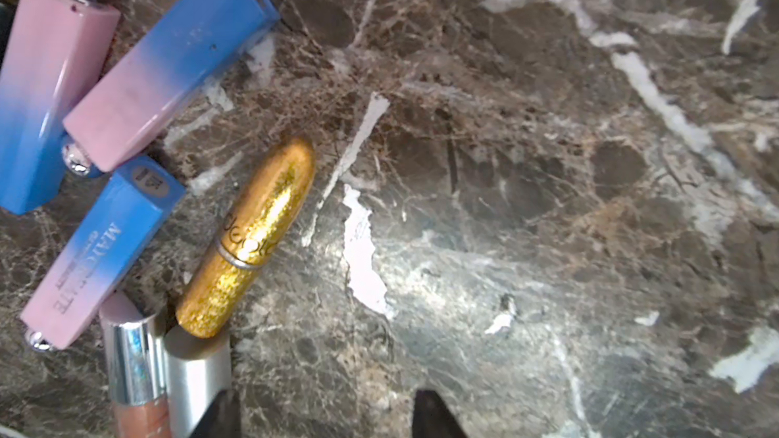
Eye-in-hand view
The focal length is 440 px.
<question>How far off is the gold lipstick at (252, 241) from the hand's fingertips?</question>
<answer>roughly 2 inches</answer>
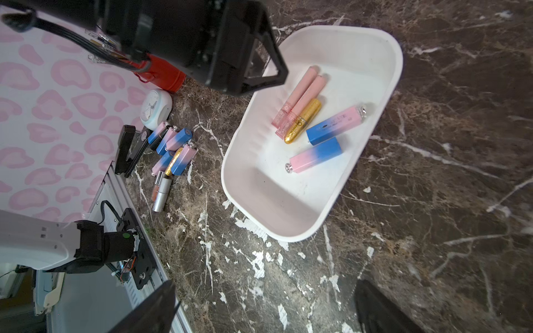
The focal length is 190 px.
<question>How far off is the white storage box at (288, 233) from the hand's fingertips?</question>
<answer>roughly 5 inches</answer>
